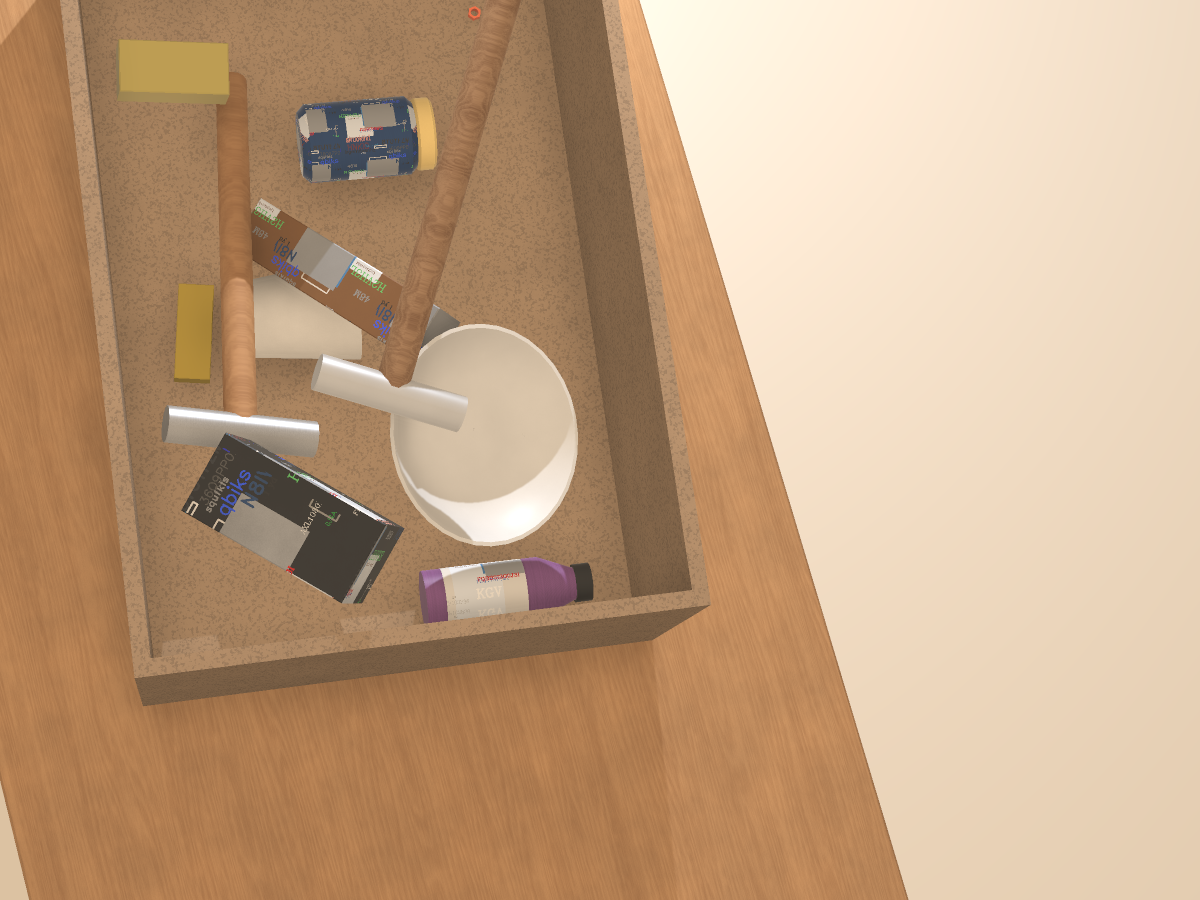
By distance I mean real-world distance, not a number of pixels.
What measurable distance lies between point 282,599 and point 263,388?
0.552 ft

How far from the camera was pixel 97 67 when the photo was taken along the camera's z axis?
6.040 feet

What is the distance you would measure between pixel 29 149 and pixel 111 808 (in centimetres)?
52.3

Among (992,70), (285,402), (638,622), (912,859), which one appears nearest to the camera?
(638,622)

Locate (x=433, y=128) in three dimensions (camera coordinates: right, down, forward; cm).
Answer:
(-13.2, -25.4, 181.6)

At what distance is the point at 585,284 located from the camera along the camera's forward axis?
1874mm

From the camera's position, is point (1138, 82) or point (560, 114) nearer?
point (560, 114)

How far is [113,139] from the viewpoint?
1832 millimetres

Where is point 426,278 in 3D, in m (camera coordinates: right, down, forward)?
(-0.124, -0.123, 1.645)

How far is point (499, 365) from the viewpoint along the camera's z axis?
174.9cm

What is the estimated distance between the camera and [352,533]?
1.572m

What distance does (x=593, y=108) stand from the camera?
5.791 feet

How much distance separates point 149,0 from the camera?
185.9cm

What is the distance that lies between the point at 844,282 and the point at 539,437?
35.39 inches

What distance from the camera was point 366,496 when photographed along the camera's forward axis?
5.939 feet

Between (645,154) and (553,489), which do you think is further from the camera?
(645,154)

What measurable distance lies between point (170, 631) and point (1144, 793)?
1226 millimetres
